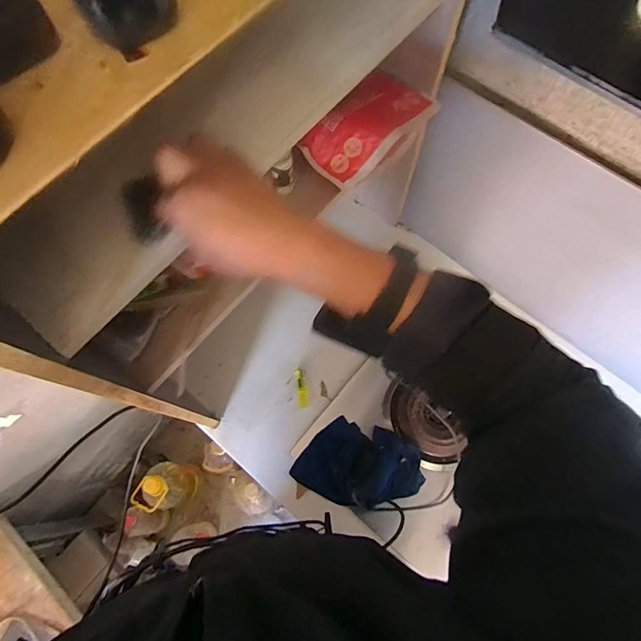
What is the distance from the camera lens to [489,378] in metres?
0.315

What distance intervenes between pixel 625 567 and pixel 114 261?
0.427 m

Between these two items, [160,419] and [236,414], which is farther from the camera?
[160,419]

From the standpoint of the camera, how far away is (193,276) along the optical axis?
0.540m

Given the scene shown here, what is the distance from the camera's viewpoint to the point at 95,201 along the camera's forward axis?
0.400m

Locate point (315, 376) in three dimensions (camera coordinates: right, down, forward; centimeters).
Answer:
(-1.0, 11.7, 86.8)

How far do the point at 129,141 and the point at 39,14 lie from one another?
0.203 meters

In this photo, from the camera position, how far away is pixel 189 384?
85.6 cm

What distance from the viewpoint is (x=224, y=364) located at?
0.896 metres

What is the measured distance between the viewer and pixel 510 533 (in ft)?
0.853

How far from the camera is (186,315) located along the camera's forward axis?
0.541 m

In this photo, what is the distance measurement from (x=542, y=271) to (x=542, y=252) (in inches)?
1.76

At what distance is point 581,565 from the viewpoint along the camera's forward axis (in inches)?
8.97

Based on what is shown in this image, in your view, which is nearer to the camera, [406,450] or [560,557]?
[560,557]

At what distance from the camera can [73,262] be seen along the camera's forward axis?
1.248ft

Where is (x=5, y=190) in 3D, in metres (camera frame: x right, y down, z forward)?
(-0.157, -0.065, 0.206)

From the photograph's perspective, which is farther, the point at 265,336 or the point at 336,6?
the point at 265,336

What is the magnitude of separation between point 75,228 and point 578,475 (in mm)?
448

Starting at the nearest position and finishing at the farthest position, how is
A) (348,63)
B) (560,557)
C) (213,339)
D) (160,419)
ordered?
(560,557) → (348,63) → (213,339) → (160,419)

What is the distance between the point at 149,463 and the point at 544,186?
4.965 ft

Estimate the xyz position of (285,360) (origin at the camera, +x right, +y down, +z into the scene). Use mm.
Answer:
(-73, 83, 870)

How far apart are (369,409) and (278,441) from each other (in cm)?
35.9

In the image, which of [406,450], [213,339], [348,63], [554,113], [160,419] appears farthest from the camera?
[160,419]
